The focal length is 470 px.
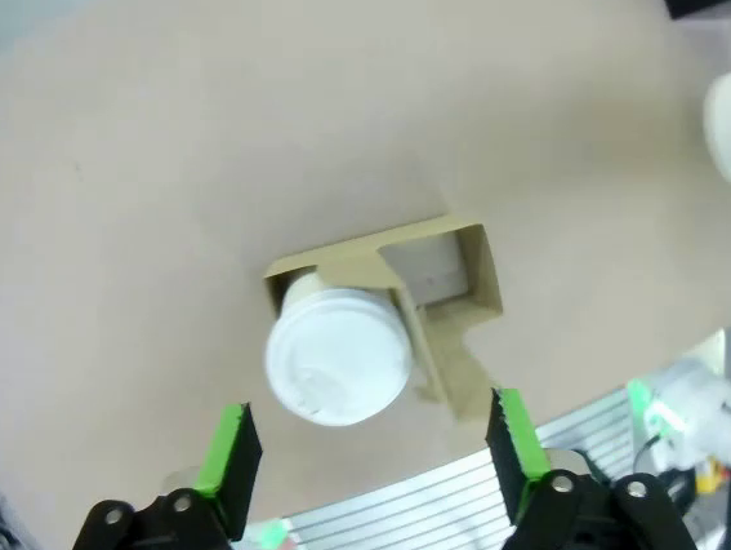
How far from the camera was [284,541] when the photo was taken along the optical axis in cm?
63.9

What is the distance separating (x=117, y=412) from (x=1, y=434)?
0.186m

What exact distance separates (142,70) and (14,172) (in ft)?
0.576

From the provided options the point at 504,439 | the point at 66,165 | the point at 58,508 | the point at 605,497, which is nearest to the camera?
the point at 605,497

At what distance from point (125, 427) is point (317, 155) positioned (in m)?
0.354

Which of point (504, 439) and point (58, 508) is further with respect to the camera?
point (58, 508)

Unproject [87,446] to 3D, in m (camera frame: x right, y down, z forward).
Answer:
(-0.320, 0.193, 0.444)

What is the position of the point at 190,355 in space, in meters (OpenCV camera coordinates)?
(-0.176, 0.080, 0.443)

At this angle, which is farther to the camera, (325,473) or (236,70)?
(325,473)

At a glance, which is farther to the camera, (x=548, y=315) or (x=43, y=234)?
(x=548, y=315)

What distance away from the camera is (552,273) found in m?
0.477

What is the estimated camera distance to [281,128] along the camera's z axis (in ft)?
1.366

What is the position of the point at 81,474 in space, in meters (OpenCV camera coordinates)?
(-0.339, 0.234, 0.449)

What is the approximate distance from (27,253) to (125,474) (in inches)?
10.64

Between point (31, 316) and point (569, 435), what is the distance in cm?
77.1

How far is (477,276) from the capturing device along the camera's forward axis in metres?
0.448

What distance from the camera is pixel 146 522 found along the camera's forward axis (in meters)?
0.087

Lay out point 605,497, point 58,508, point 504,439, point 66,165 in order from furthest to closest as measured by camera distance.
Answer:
point 58,508 → point 66,165 → point 504,439 → point 605,497

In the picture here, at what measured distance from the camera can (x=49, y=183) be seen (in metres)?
0.393

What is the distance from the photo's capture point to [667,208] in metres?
0.484

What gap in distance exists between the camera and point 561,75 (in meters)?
0.438

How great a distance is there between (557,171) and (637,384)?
0.437 metres

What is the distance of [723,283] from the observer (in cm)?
52.0
